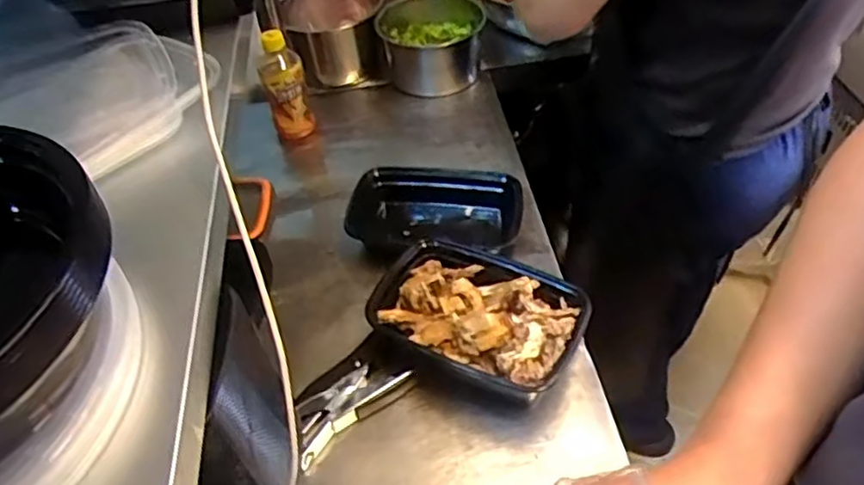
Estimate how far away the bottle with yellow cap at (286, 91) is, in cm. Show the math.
Edges: (268, 29), (299, 140)
Actual size ≈ 16.6 cm
Apparent size = sqrt((299 - 268)^2 + (140 - 29)^2) = 115 px
Focal length ≈ 680 px
Depth = focal length * actual size / apparent size = 680 * 16.6 / 115 = 98.2 cm
